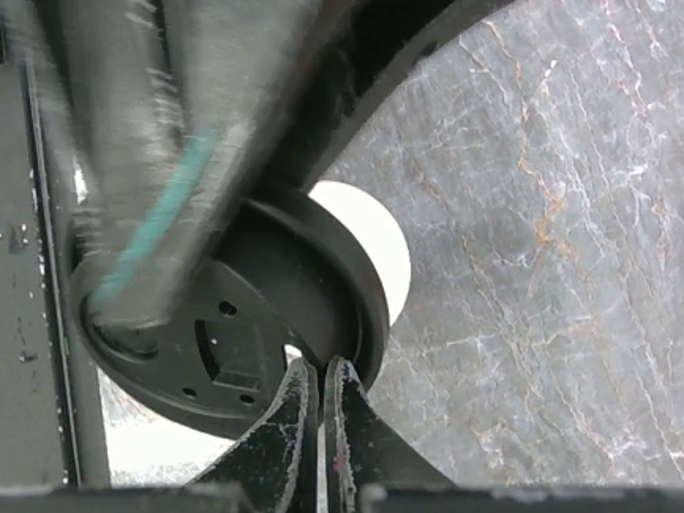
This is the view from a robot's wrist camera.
I need to know if pixel (84, 261) is closer than 6.7 centimetres to the camera. Answer yes or no. No
Can you measure pixel (462, 297) to pixel (255, 436)? 32.5 centimetres
Which is nearer to the camera, would you say: pixel (582, 54) or pixel (255, 436)? Pixel (255, 436)
What's the straight distance from pixel (73, 26) over to pixel (84, 261)? 5.2 centimetres
Depth estimate for pixel (73, 26), please. 11.4 centimetres
Find out if pixel (462, 297) is farther than 20 centimetres from the camera
Answer yes or no. Yes
